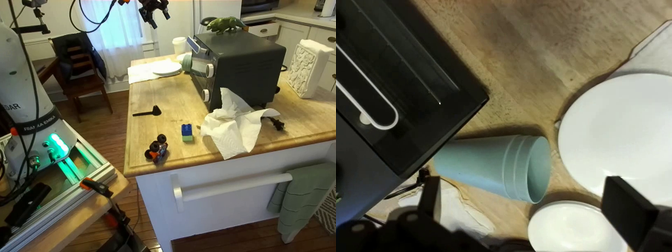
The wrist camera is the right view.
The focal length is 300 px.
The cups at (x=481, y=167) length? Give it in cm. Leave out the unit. 17.3
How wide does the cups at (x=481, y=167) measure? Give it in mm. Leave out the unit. 76
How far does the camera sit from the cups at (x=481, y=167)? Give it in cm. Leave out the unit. 40.0
